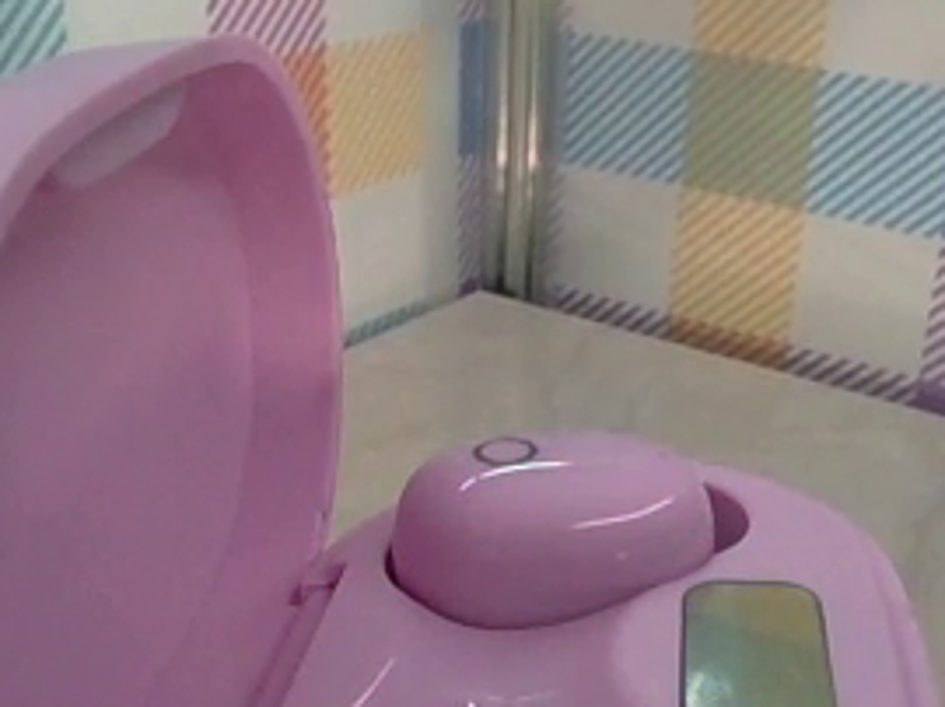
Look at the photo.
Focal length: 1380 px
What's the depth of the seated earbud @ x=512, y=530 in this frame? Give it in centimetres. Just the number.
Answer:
8.3
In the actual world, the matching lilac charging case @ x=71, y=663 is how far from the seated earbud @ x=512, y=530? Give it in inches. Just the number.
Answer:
1.0
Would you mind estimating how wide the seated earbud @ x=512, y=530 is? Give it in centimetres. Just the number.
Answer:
1.2
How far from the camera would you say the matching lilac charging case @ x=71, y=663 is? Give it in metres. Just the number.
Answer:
0.073
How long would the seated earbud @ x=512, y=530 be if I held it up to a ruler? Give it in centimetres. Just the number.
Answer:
2.0
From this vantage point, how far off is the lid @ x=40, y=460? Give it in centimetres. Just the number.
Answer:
7.3
